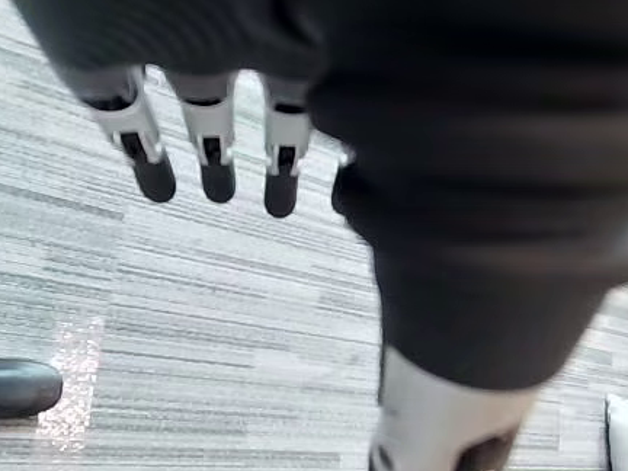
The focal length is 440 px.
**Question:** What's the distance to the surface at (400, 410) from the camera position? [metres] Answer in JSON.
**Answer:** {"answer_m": 0.095}

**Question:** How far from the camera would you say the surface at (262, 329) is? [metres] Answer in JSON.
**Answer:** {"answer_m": 0.627}

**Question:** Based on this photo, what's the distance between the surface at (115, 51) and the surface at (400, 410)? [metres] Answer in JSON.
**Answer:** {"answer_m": 0.090}

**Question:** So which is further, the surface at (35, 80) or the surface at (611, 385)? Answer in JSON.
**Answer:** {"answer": "surface at (611, 385)"}

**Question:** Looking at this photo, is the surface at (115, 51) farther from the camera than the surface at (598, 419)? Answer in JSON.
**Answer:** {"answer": false}

